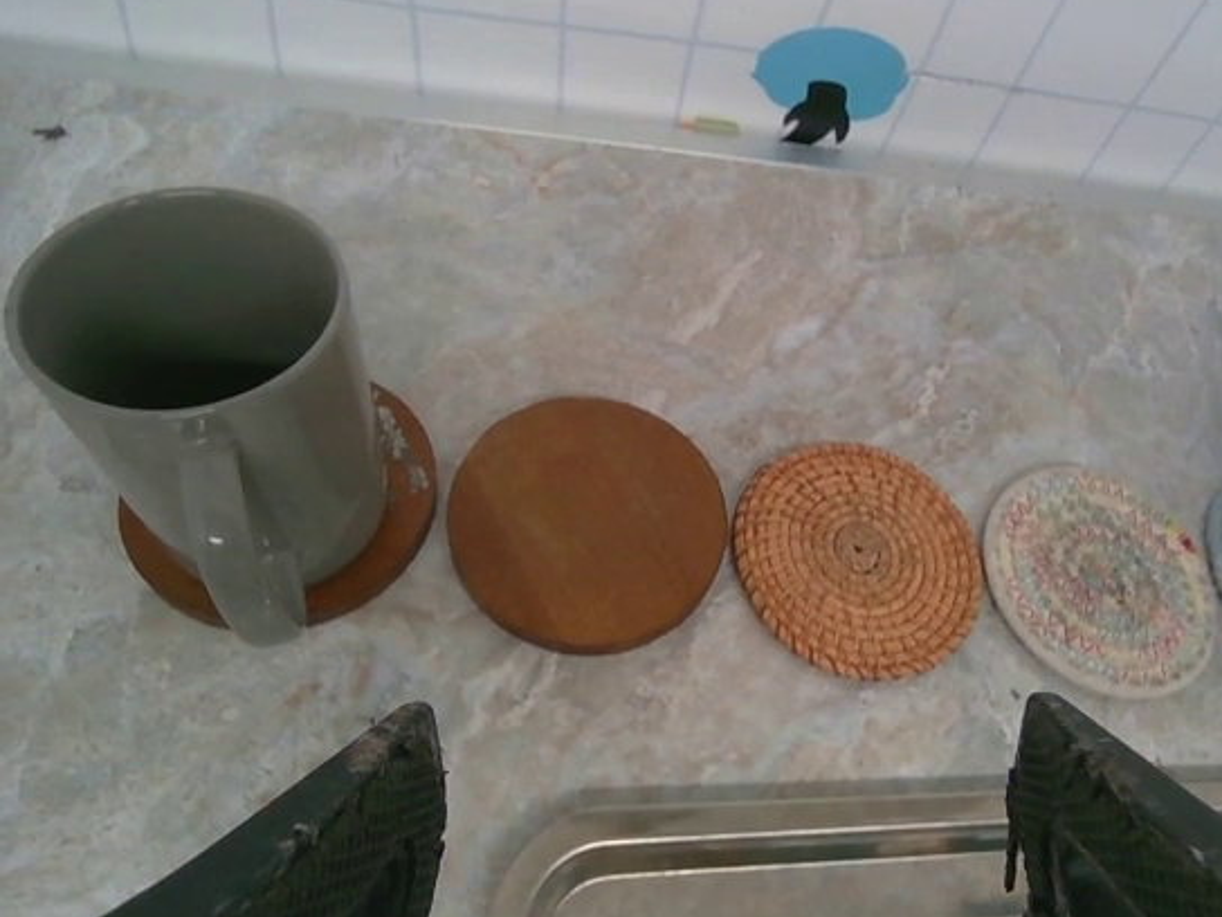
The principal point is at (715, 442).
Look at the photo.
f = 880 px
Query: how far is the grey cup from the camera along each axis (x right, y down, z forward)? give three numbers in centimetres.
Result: (-17.0, -2.1, 29.7)
